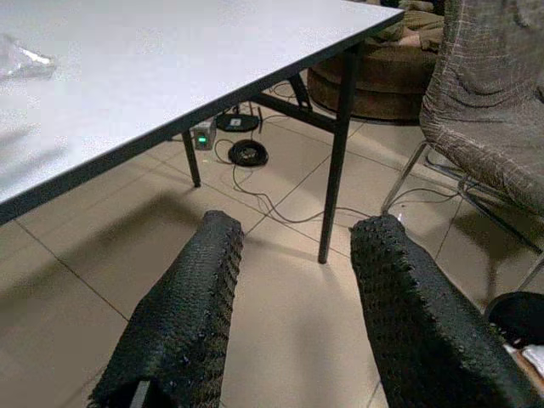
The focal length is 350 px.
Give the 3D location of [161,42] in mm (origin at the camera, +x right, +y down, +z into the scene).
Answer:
(-144, -205, 455)

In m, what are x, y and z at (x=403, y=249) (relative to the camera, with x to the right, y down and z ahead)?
(0.029, 0.011, 0.076)

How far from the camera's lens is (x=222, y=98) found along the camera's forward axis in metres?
0.337

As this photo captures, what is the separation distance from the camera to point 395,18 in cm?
58.7

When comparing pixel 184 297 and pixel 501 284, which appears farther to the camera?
pixel 501 284

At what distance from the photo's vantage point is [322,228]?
3.108 feet

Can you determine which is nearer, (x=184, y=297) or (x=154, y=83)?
(x=184, y=297)

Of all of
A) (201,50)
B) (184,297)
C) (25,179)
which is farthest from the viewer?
(201,50)

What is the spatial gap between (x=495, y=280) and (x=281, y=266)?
2.028 feet

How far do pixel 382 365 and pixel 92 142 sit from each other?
26.6cm

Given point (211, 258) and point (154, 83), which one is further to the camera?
point (154, 83)

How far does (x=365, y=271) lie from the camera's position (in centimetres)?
9.0

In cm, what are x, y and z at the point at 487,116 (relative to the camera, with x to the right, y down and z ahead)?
(55.4, -21.2, 88.6)

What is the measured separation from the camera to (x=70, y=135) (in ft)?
0.912

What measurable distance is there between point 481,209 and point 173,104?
1.204m

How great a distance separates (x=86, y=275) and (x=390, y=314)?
43.48 inches

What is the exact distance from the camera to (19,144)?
268mm

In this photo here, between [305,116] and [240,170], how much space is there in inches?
25.49

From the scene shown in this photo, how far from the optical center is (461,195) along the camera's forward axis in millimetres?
1262

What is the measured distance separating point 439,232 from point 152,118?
1090 mm

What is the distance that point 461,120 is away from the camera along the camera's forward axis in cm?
87.2

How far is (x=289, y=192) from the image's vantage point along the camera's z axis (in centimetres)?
128.2

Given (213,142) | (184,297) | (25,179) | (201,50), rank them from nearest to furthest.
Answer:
(184,297)
(25,179)
(201,50)
(213,142)
